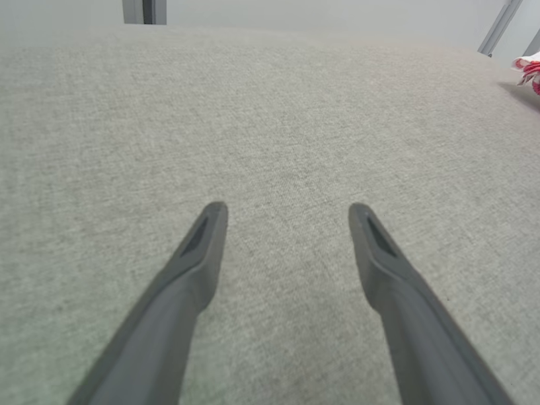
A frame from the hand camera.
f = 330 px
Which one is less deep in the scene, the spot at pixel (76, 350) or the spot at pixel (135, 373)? The spot at pixel (135, 373).
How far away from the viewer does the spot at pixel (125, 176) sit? 13.5 cm or so.
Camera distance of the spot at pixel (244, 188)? Looks like 14.0 cm.
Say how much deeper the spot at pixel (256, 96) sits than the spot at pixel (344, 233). Depth difference is 6.8 cm.
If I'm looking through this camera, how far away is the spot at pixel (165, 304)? About 7.4 cm from the camera.
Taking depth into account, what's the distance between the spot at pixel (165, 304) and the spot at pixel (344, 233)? Roughly 8.0 cm in a straight line.
